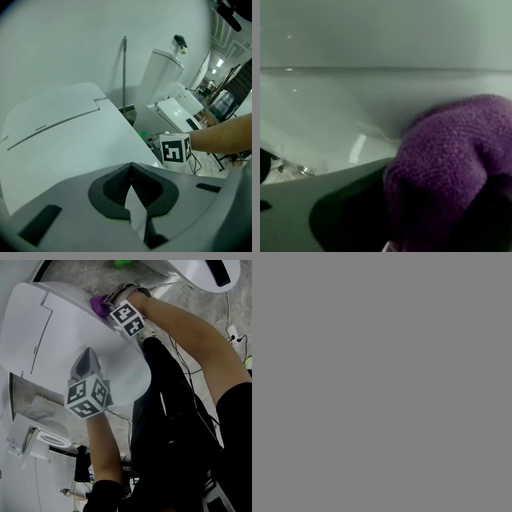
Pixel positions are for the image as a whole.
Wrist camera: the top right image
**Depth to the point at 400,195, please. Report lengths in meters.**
0.081 m.

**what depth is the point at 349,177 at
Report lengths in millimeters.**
87 mm.

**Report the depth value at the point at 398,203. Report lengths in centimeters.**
8.2 cm.

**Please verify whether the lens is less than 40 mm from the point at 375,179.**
No.

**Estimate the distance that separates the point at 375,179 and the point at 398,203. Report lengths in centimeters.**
1.6 cm.

